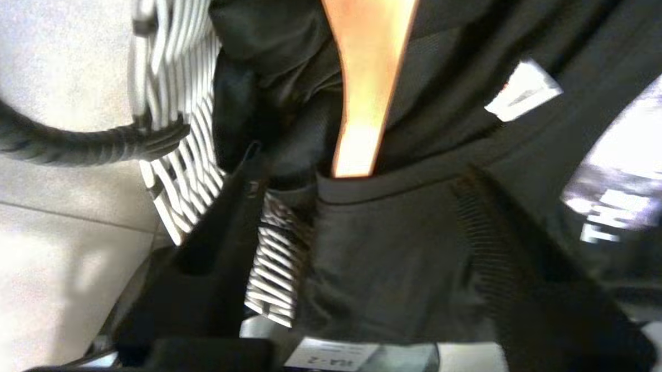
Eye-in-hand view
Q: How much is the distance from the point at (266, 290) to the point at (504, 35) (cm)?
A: 21.7 centimeters
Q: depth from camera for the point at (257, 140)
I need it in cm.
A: 22.1 centimeters
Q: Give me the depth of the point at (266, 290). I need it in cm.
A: 26.3 centimeters
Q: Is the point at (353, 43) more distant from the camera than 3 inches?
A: yep
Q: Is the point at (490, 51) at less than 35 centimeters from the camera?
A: yep
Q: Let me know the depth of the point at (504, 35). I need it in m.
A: 0.162 meters
